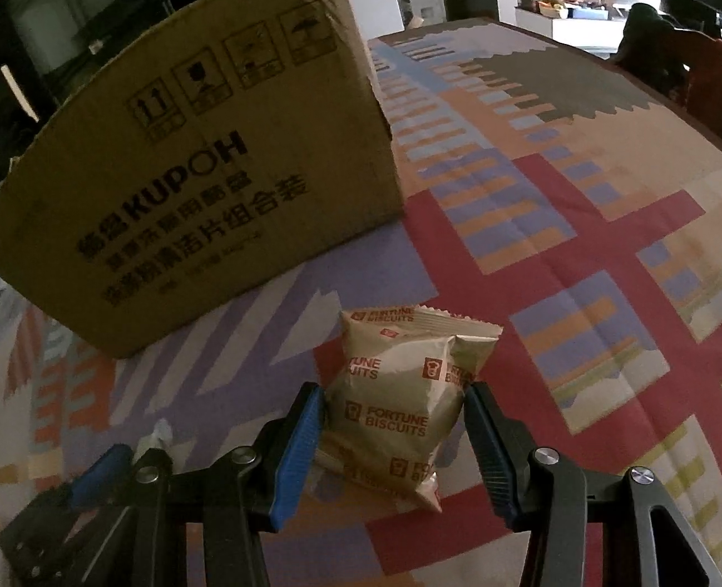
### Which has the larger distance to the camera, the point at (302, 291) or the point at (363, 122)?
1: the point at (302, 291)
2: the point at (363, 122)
1

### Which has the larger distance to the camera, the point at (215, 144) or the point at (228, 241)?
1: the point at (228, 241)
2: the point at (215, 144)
1

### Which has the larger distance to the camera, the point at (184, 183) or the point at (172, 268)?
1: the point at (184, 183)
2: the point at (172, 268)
2

